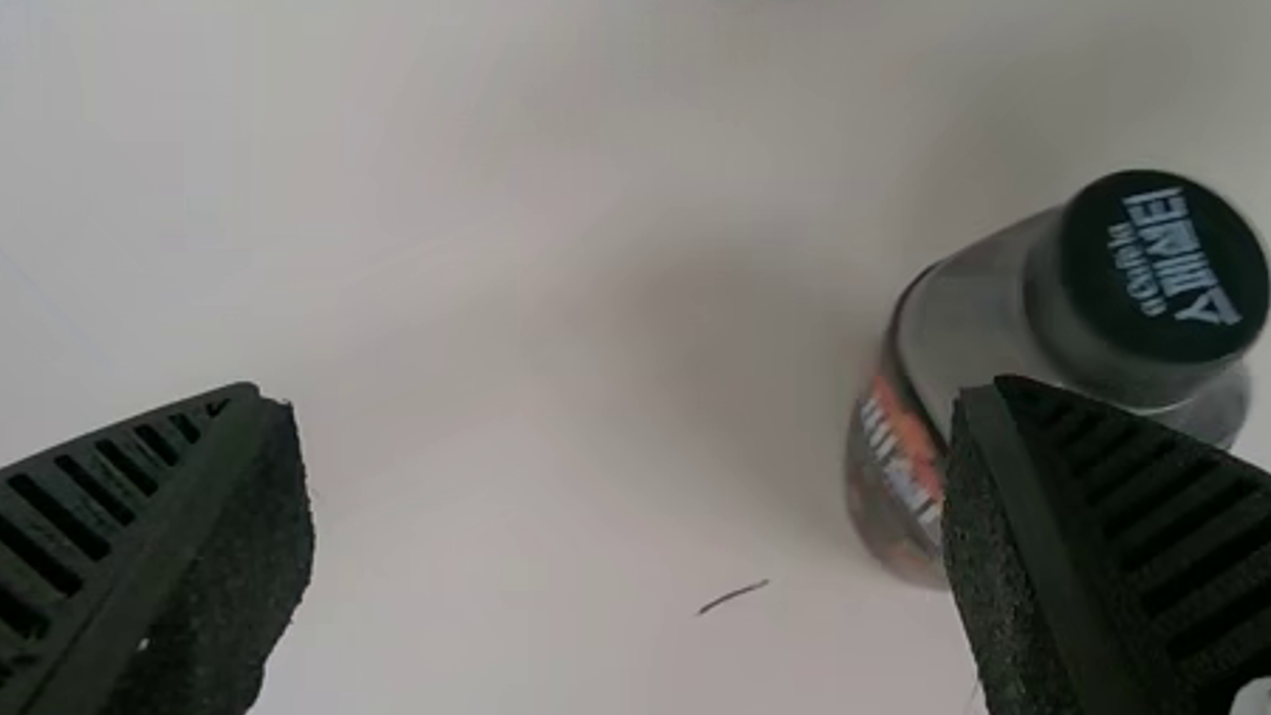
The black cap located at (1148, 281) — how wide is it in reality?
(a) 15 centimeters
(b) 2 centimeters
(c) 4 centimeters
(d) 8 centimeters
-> c
